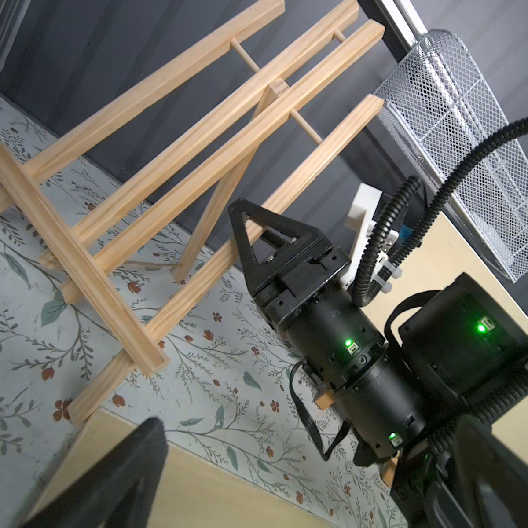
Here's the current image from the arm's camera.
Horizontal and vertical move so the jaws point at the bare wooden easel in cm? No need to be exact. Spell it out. left: two centimetres / up: nine centimetres
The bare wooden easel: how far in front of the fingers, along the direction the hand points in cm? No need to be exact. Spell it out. twenty-one centimetres
